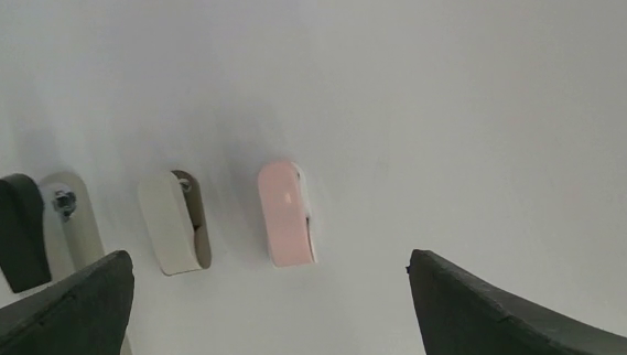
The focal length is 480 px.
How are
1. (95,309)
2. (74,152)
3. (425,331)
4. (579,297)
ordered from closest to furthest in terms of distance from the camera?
1. (95,309)
2. (425,331)
3. (579,297)
4. (74,152)

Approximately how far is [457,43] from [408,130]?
62 millimetres

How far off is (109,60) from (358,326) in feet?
0.79

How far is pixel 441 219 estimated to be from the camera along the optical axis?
0.964 feet

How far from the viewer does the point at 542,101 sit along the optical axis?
299 millimetres

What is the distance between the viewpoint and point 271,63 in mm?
313

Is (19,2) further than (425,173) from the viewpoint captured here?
Yes

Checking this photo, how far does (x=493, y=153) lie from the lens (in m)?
0.30

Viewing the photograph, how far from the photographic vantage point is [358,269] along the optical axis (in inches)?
11.54

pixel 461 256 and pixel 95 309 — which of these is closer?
pixel 95 309

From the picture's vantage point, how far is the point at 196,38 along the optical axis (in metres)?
0.32

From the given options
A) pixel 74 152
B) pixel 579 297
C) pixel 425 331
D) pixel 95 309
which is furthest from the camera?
pixel 74 152

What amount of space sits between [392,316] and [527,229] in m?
0.10

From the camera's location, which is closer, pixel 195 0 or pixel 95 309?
pixel 95 309

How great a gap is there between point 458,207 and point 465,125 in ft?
0.17

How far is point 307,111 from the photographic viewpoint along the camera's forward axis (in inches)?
12.10

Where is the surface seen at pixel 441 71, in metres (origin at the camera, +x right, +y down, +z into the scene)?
(0.078, -0.065, 0.305)

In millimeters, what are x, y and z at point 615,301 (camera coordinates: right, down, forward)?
(174, 72, 282)

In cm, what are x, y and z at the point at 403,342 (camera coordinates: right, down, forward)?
(5.4, 10.0, 28.6)

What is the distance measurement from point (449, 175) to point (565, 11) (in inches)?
4.81

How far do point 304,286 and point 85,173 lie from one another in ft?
0.54

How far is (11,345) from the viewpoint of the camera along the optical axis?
0.08 m

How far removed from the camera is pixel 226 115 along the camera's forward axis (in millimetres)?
310
